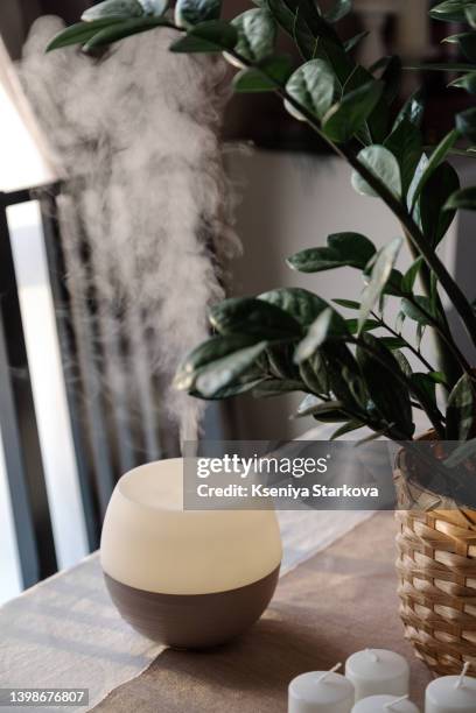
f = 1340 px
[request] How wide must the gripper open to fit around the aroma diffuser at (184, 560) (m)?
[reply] Probably around 0.138 m.
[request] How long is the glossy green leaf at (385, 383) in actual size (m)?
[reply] Approximately 0.076 m.
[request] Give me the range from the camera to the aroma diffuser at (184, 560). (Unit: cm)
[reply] Somewhere near 98.3 cm.
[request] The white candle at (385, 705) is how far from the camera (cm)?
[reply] 86.5 cm.
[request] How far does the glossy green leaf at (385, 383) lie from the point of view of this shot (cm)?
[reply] 90.3 cm from the camera.
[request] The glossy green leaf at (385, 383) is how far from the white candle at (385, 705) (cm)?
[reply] Estimated: 21.0 cm.
